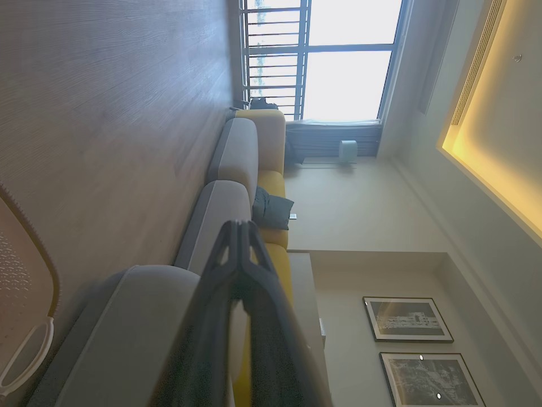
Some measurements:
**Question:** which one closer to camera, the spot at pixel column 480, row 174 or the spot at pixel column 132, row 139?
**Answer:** the spot at pixel column 132, row 139

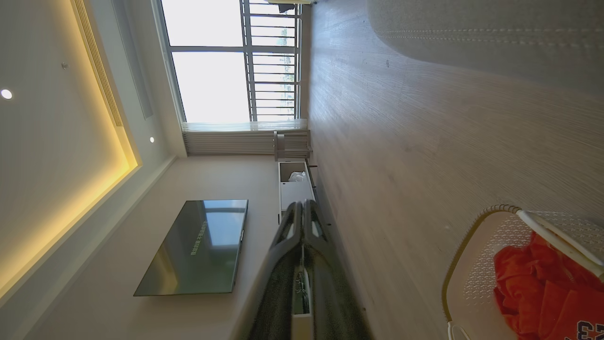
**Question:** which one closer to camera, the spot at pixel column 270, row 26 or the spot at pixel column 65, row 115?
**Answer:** the spot at pixel column 65, row 115

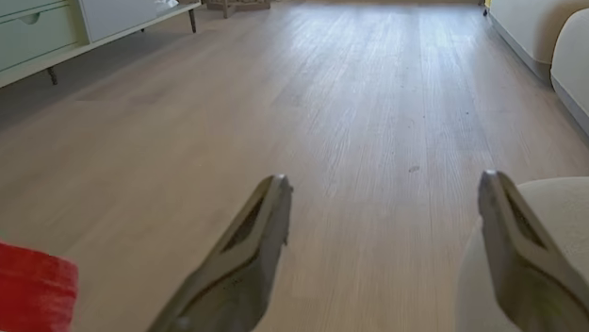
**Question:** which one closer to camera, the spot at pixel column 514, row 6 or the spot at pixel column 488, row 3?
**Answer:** the spot at pixel column 514, row 6

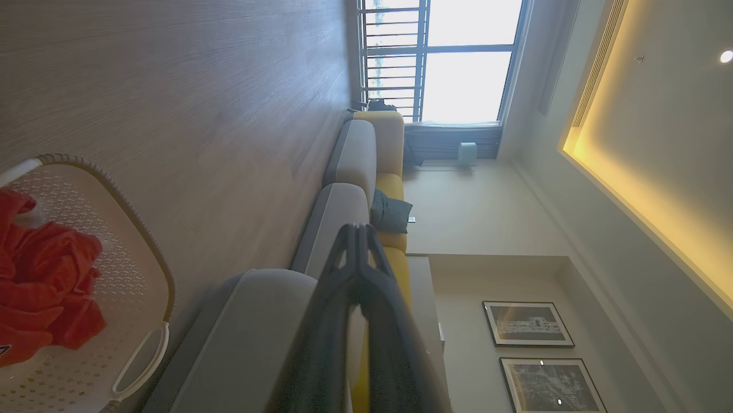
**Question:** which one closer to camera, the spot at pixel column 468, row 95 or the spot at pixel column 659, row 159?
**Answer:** the spot at pixel column 659, row 159

